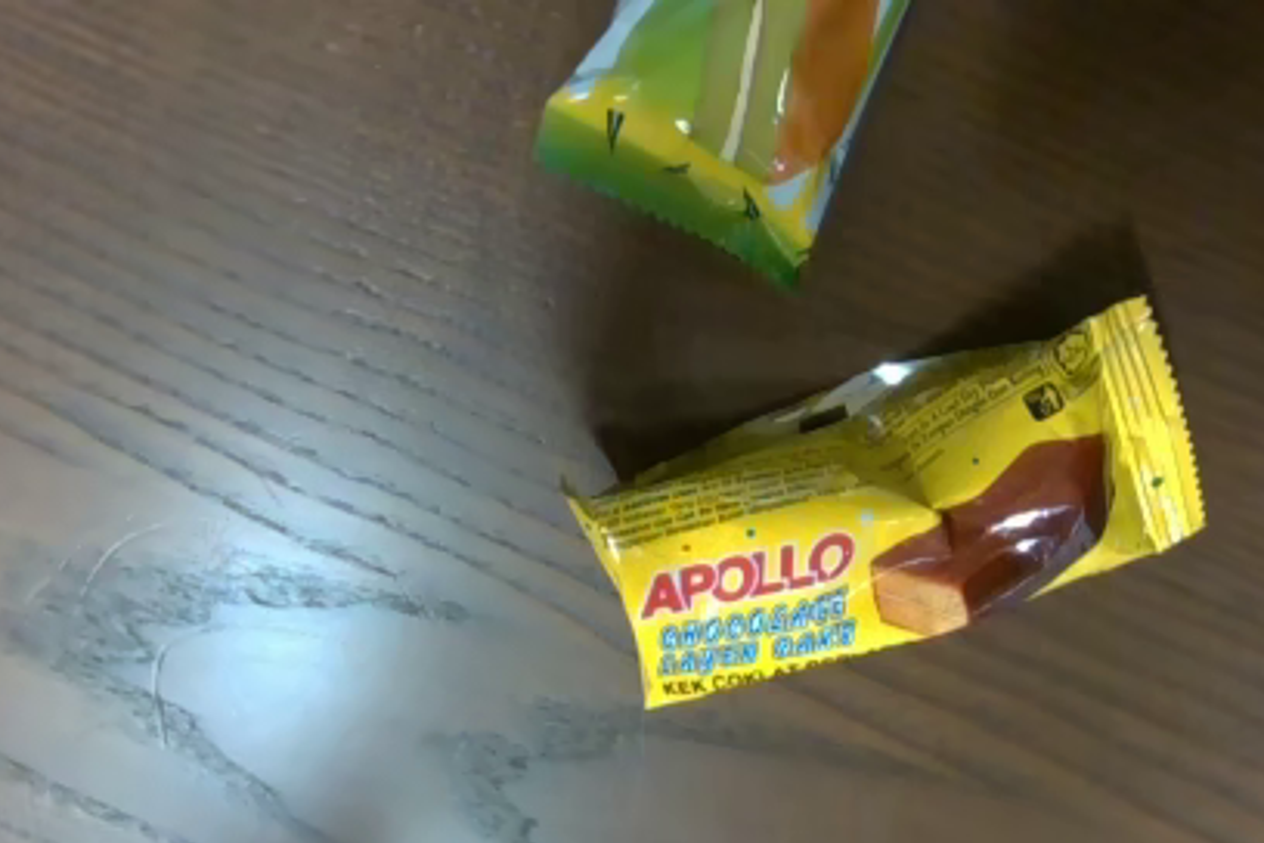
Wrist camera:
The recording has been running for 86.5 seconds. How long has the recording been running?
The recording has been running for 86.5 seconds.
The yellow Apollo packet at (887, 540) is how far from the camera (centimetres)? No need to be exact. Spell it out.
Eighteen centimetres
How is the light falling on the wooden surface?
It is uneven, with a bright, bluish-white glare at the lower left and darker areas elsewhere.
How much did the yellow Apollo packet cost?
I can't tell its price from the photo.
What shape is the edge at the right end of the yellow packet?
Zigzag, like small teeth
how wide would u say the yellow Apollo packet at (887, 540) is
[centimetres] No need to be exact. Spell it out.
Five centimetres
